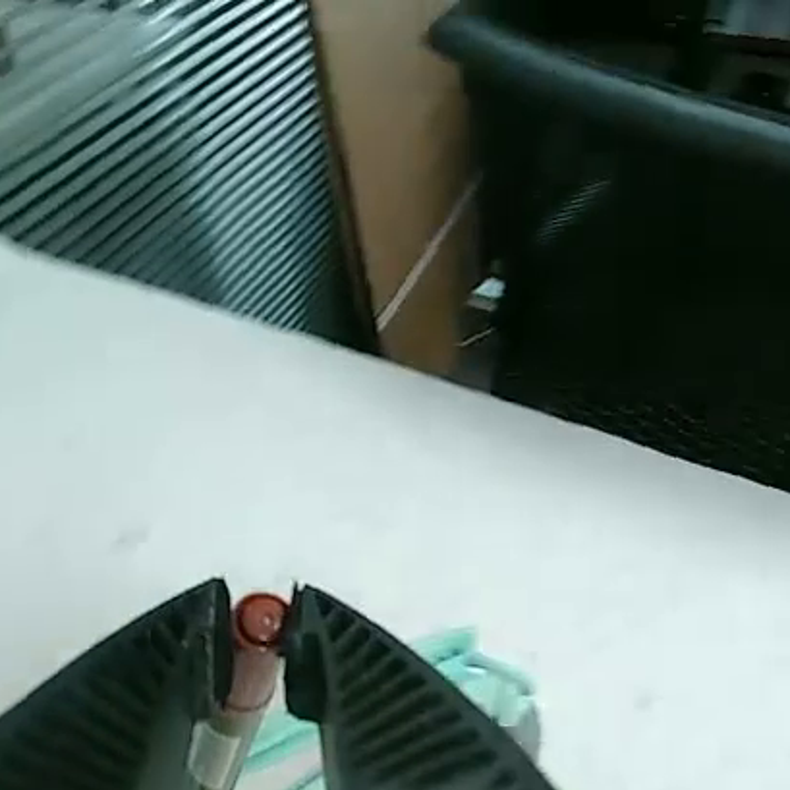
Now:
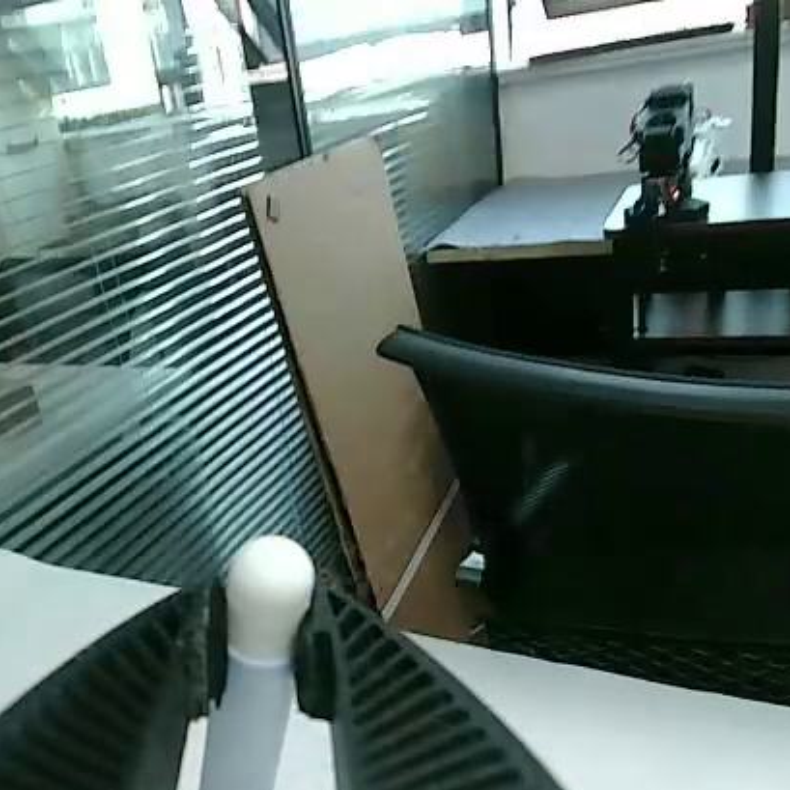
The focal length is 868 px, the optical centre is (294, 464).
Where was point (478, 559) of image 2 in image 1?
[494, 286]
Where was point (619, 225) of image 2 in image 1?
out of view
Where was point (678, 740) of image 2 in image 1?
[683, 516]
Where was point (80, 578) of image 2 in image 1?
[65, 273]
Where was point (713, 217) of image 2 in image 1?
out of view
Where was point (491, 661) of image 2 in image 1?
[501, 413]
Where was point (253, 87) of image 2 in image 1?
out of view
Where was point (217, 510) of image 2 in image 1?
[215, 196]
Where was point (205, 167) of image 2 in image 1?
out of view
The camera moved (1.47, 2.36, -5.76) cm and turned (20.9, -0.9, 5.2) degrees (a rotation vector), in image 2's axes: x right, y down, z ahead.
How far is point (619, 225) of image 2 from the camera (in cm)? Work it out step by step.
In image 1: out of view, so can't triangulate
Depth by eye ≈ 118.4 cm
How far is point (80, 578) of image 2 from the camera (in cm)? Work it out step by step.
In image 1: (65, 273)
Lens distortion: small
With the camera's turn undone = (65, 273) rotated by (-20.9, 0.9, -5.2) degrees = (80, 614)
Disparity in y = 614 − 578 = 36 px
Pixels from centre = 614 − 464 = 150 px
Depth = (focal length × move down − pixels from centre × move ahead) ÷ disparity = (868 × 2.36 − 150 × (-5.76)) ÷ 36 = (2048.48 − (-864)) ÷ 36 = 2912.48 ÷ 36 = 80.9 cm
